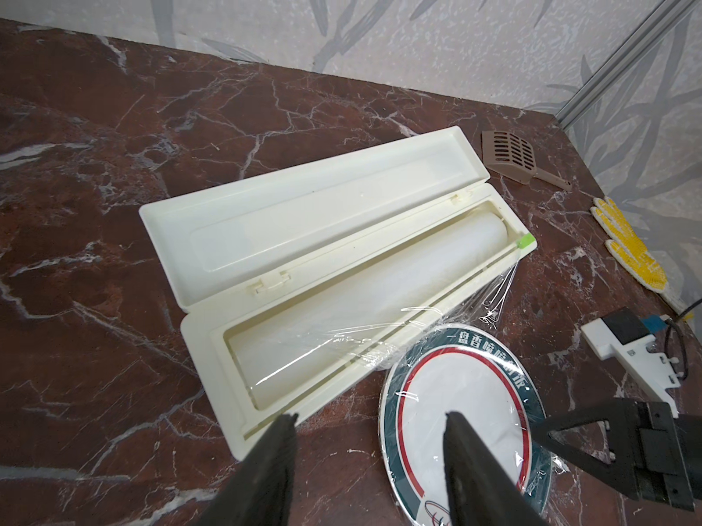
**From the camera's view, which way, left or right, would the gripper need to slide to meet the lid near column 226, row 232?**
left

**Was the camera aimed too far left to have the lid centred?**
no

